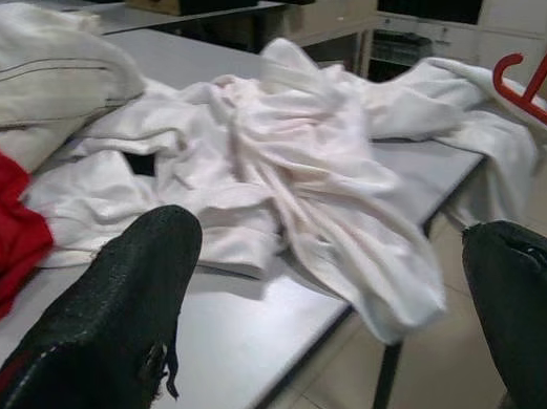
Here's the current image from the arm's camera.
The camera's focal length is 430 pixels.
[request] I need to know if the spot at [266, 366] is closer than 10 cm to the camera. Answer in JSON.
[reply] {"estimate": false}
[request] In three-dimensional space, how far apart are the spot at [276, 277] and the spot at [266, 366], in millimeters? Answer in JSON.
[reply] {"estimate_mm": 59}
